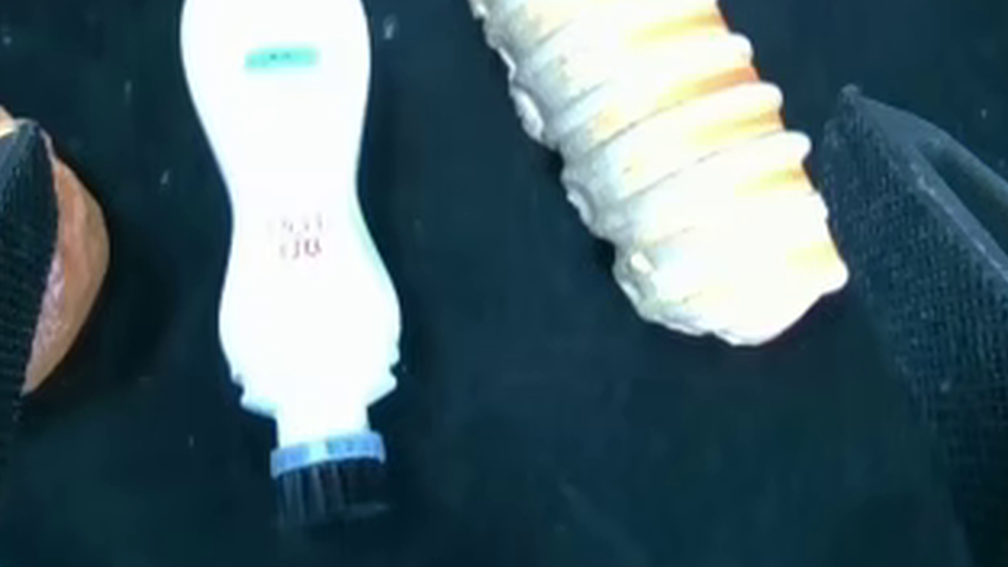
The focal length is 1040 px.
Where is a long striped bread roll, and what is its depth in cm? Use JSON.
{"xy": [642, 98], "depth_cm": 26.7}
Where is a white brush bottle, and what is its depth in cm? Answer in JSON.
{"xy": [268, 17], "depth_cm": 26.3}
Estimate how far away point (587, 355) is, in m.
0.28
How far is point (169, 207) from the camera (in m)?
0.28
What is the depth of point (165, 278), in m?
0.27
